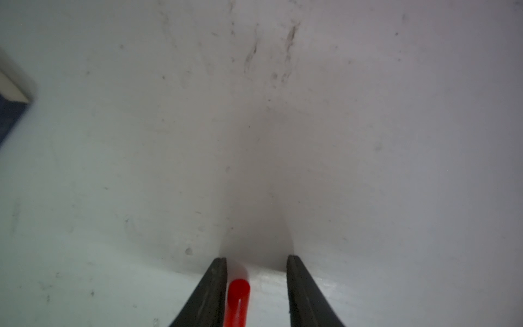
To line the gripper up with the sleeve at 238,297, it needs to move 1.1 centimeters to the left.
